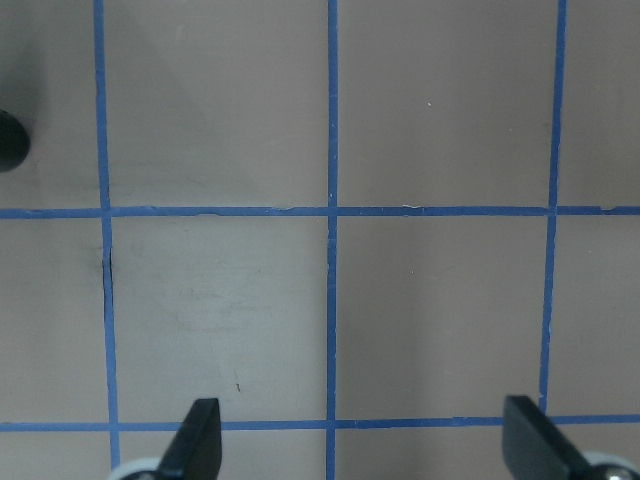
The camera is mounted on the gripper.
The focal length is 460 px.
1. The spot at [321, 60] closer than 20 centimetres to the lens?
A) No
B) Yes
A
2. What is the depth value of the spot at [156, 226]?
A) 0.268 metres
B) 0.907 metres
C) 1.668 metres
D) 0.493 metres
D
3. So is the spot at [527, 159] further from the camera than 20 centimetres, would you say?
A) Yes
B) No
A
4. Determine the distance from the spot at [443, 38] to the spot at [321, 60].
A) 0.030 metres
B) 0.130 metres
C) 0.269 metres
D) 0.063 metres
B
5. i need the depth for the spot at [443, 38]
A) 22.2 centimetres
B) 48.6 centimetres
B
